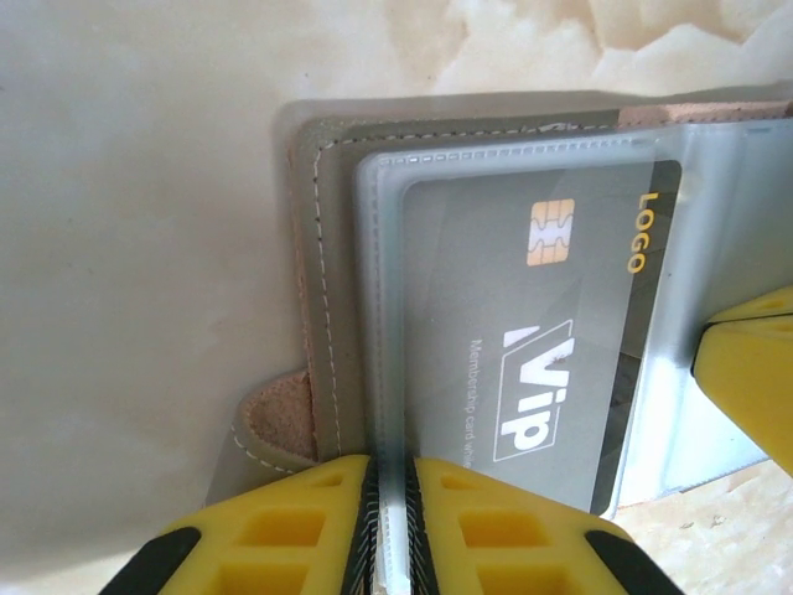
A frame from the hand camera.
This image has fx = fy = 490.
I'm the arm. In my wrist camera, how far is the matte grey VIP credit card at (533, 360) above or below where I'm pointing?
22 millimetres up

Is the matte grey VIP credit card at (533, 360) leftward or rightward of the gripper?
Right

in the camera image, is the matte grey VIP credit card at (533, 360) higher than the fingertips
Yes

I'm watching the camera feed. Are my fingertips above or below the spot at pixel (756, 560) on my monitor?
Above

